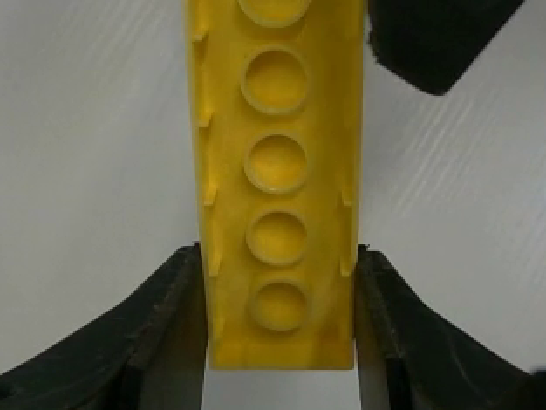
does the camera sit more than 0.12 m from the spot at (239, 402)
Yes
